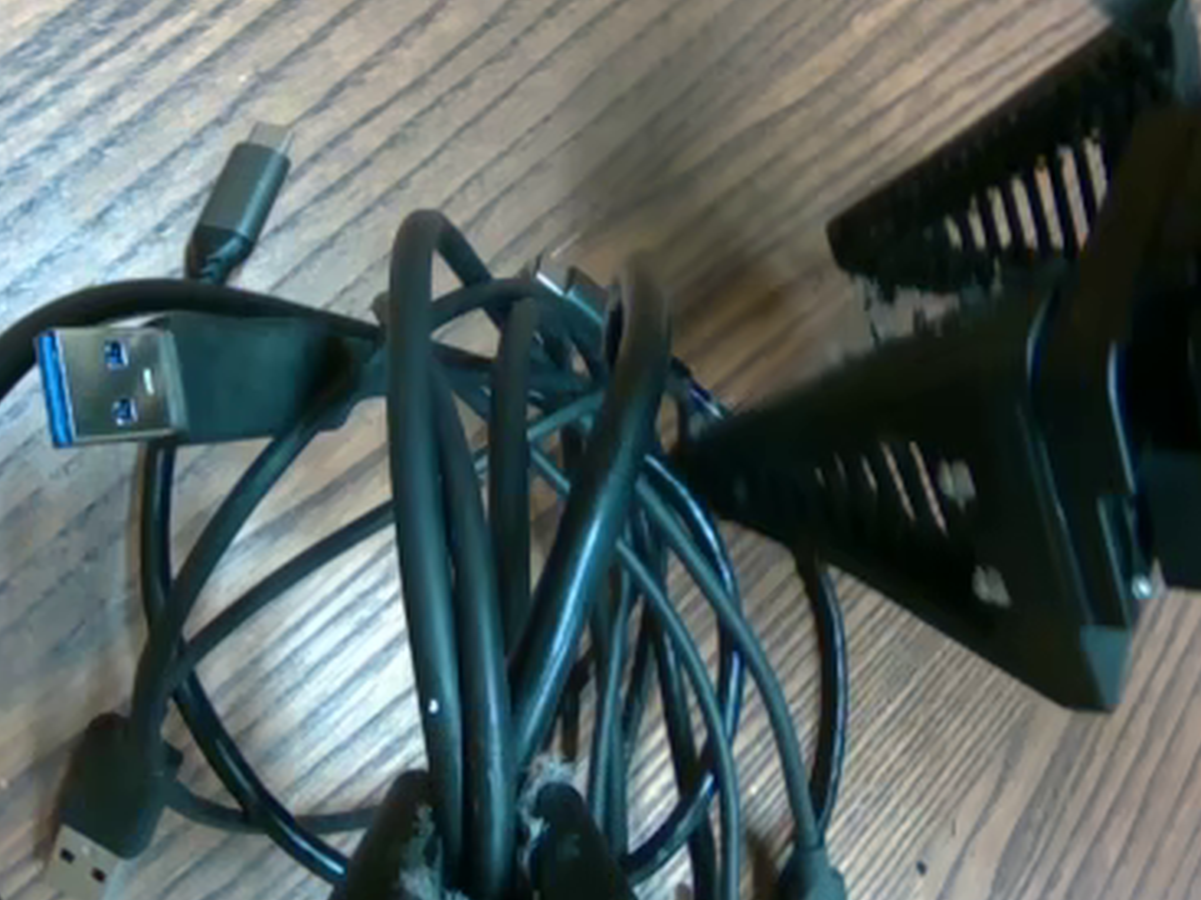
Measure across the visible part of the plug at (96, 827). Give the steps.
True span ≈ 2.7 cm
Opposite edges: (63, 894), (136, 748)
Span in the image = √((136 − 63)² + (894 − 748)²) = 163 px
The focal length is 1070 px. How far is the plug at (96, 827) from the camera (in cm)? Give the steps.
Distance = focal length × true span / span in the image = 1070 × 2.7 / 163 = 17.7 cm
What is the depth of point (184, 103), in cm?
20.0
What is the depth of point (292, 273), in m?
0.20
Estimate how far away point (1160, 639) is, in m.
0.29
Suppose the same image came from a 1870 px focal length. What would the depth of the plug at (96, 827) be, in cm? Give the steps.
Distance = focal length × true span / span in the image = 1870 × 2.7 / 163 = 31.0 cm
